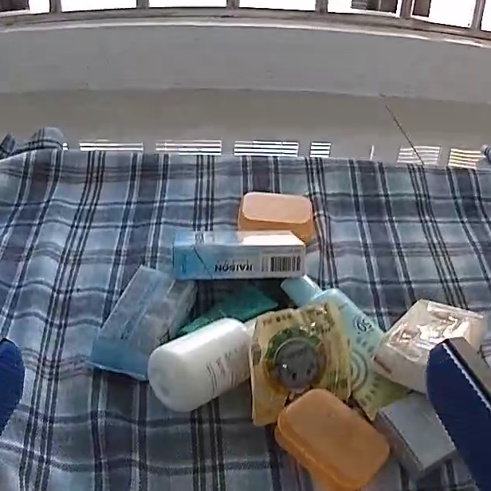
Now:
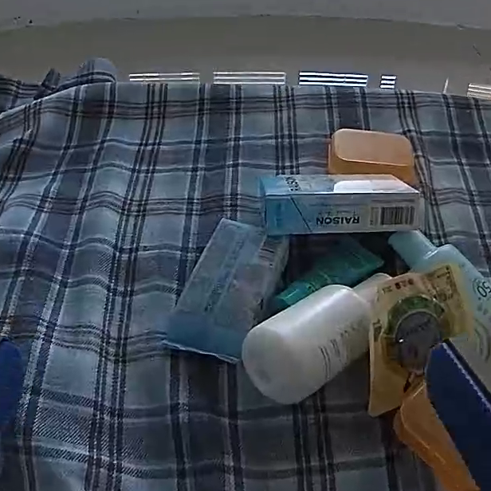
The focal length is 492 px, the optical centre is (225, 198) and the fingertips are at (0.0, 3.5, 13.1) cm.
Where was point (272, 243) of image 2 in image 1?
[179, 286]
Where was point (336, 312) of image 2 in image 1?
[225, 339]
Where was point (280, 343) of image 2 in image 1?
[177, 363]
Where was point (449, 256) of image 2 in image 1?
[332, 297]
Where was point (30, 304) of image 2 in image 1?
out of view
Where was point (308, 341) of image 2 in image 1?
[198, 361]
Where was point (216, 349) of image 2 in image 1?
[129, 369]
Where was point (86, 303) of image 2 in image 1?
[27, 331]
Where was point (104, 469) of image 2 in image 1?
[35, 461]
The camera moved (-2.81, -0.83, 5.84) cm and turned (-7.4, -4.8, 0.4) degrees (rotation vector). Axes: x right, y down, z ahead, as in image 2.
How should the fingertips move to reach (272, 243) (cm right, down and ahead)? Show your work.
Match in image 1: (179, 286)
Lens distortion: small
Without the rotation = (179, 286) rotated by (7.4, 4.8, -0.4) degrees = (221, 221)
Disparity in x = 221 - 272 = -51 px
Pixels from centre = 221 - 225 = -4 px
Depth = (focal length * move right - pixels from centre * move ahead) / disparity = (492 * (-2.81) - (-4) * 5.84) / (-51) = (-1382.52 - (-23.36)) / (-51) = -1359.16 / (-51) = 26.7 cm
Right of the camera = (x - centre x) * depth / focal length = (272 - 225) * 26.7 / 492 = 2.6 cm
Down from the camera = (y - centre y) * depth / focal length = (243 - 198) * 26.7 / 492 = 2.4 cm
From the fingertips = (right, down, depth) - fingertips = (2.6, 2.4, 26.7) - (0.0, 3.5, 13.1) = (2.6, -1.1, 13.6) cm
Between the fingers? no
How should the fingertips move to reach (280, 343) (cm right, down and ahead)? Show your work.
Match in image 1: (177, 363)
Lens distortion: too large to triangulate
Estimated depth ≈ 19.5 cm
Right of the camera ≈ 2.3 cm
Down from the camera ≈ 6.0 cm
From the fingertips = (right, down, depth) - fingertips = (2.3, 6.0, 19.5) - (0.0, 3.5, 13.1) = (2.3, 2.5, 6.4) cm
Between the fingers? no
